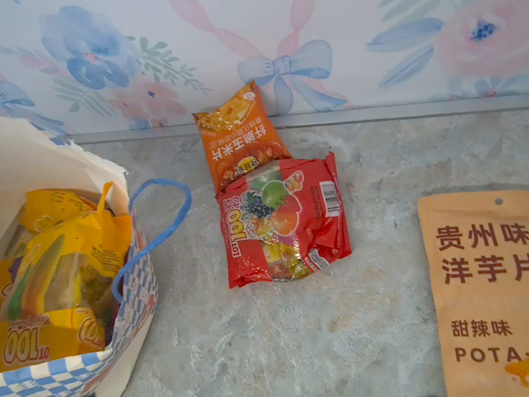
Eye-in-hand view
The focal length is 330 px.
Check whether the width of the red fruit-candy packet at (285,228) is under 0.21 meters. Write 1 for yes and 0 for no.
1

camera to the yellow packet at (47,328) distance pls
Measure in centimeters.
29.9 centimeters.

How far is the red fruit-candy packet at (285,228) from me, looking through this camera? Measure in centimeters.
41.5 centimeters.

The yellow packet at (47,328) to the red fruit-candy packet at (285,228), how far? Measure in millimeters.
266 millimeters.

